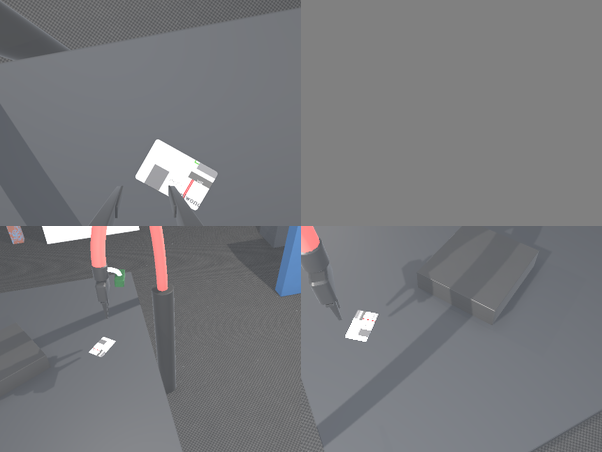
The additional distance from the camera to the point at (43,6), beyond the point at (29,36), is 0.424 metres.
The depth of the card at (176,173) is 0.238 metres.
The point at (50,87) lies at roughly 0.227 metres from the camera.
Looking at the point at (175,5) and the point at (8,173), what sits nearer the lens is the point at (8,173).
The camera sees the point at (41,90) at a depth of 0.227 metres.
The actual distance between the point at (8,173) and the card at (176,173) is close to 0.196 metres.
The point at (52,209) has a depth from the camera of 0.236 metres.
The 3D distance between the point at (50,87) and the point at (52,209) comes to 0.144 metres.
